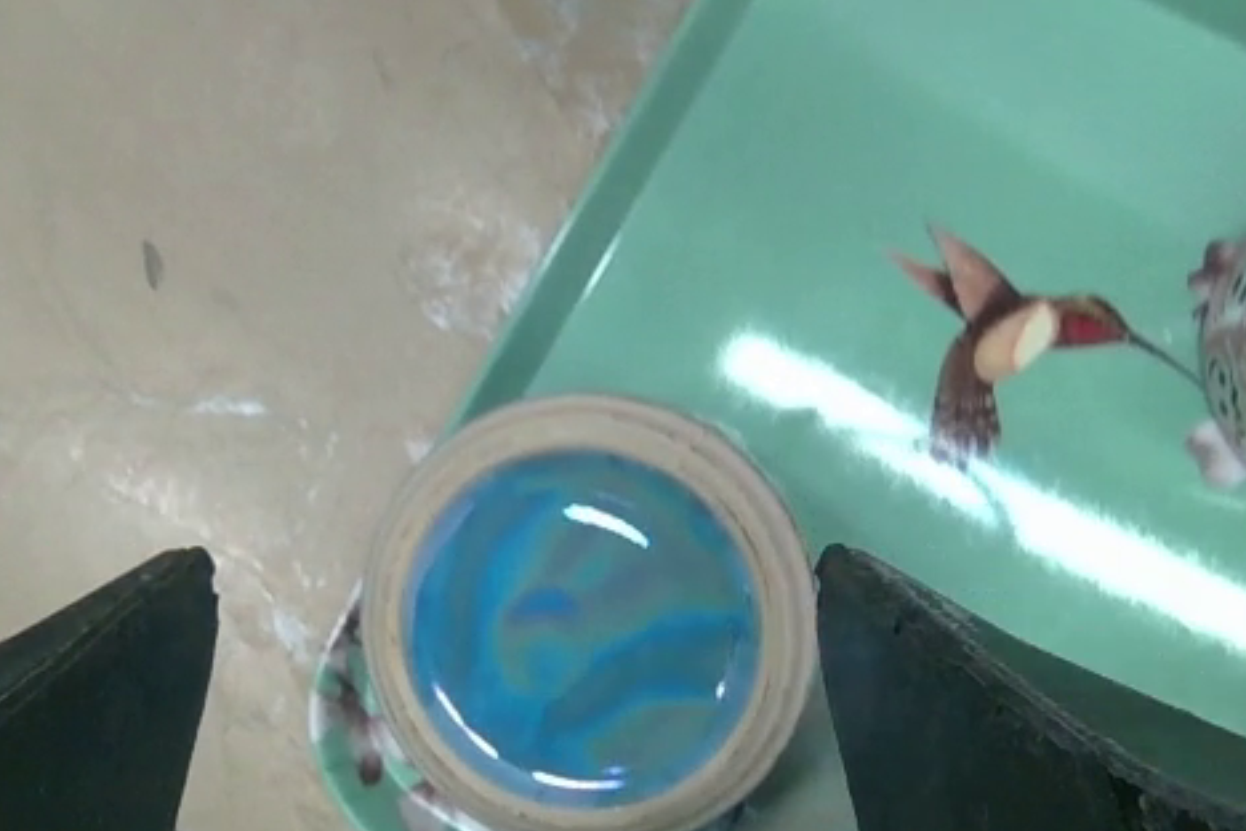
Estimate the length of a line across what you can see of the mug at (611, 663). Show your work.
Physical size ≈ 8.1 cm
Edge pixels: (478, 418), (700, 825)
Apparent size = √((700 - 478)² + (825 - 418)²) = 464 px
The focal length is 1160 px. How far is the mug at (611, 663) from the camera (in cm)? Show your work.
Distance from the camera = focal length × physical size / apparent size = 1160 × 8.1 / 464 = 20.2 cm
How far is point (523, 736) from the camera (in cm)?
20.7
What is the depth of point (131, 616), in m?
0.112
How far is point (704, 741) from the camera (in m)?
0.199
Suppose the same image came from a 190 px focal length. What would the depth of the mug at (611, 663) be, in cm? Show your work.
Distance from the camera = focal length × physical size / apparent size = 190 × 8.1 / 464 = 3.3 cm
